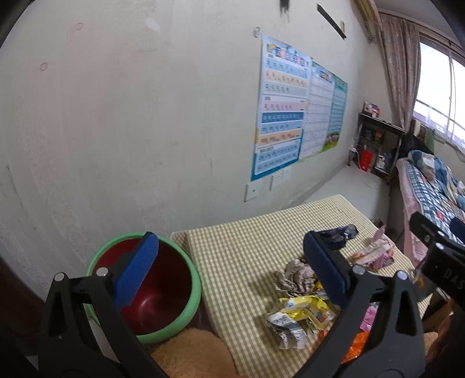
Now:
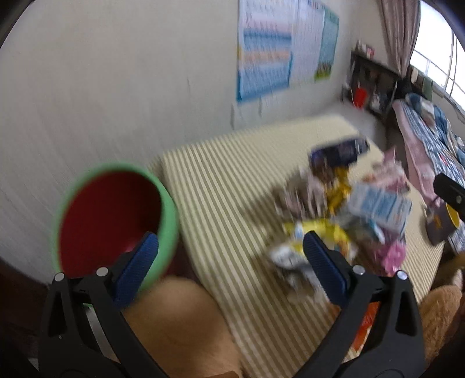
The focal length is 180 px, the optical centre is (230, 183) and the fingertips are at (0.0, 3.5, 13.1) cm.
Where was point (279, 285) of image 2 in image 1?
[274, 337]
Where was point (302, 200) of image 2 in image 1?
[295, 280]
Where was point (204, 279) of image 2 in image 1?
[218, 330]
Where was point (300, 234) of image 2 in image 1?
[291, 304]
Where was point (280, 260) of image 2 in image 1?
[275, 320]
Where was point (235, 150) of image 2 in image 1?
[248, 234]
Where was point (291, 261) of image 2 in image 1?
[283, 322]
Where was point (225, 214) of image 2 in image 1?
[237, 285]
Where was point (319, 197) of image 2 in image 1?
[308, 279]
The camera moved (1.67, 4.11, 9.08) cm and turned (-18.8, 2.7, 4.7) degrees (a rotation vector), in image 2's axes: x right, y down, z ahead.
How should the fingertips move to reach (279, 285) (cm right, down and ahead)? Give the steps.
Same point in image 1: (274, 337)
Lens distortion: too large to triangulate
Estimated depth ≈ 19.0 cm
Right of the camera ≈ 6.0 cm
Down from the camera ≈ 12.5 cm
From the fingertips = (right, down, depth) - fingertips = (6.0, 12.5, 19.0) - (0.0, 3.5, 13.1) = (6.0, 9.0, 5.9) cm
Between the fingers? no
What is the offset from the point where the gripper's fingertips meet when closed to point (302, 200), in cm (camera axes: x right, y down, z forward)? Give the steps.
Same point in image 1: (295, 280)
Lens distortion: too large to triangulate
Estimated depth ≈ 20.1 cm
Right of the camera ≈ 8.5 cm
Down from the camera ≈ 2.0 cm
From the fingertips = (right, down, depth) - fingertips = (8.5, 2.0, 20.1) - (0.0, 3.5, 13.1) = (8.5, -1.5, 7.0) cm
Between the fingers? no
